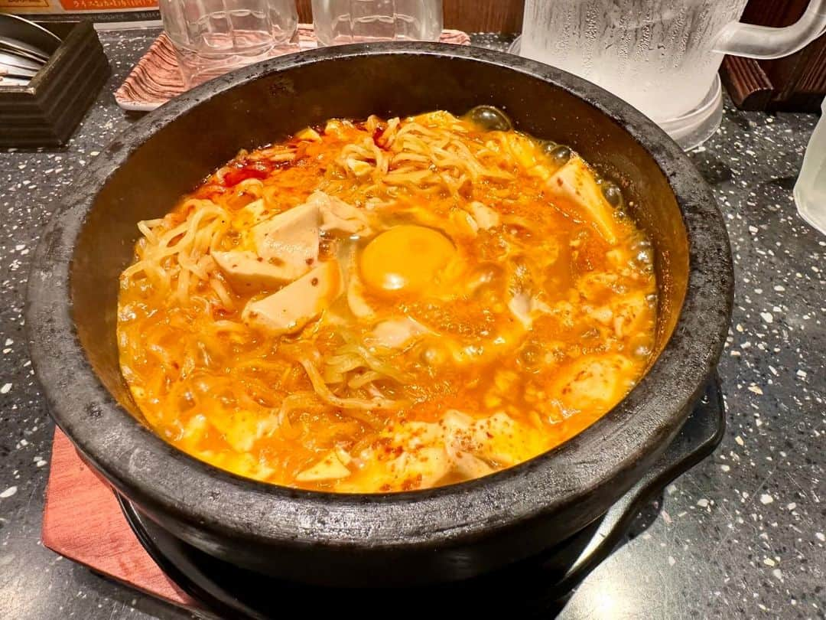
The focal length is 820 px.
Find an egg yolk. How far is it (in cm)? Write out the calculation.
Position in the image: (405, 259)
Opposite edges: (361, 272), (453, 246)
Size in pixels = sqrt((453 - 361)^2 + (272 - 246)^2) = 96 px
Physical size: about 3.4 cm
Depth = focal length * physical size / size in pixels = 820 * 3.4 / 96 = 29.0 cm
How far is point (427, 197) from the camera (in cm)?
32.0
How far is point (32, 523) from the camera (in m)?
0.282
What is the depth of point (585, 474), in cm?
20.4
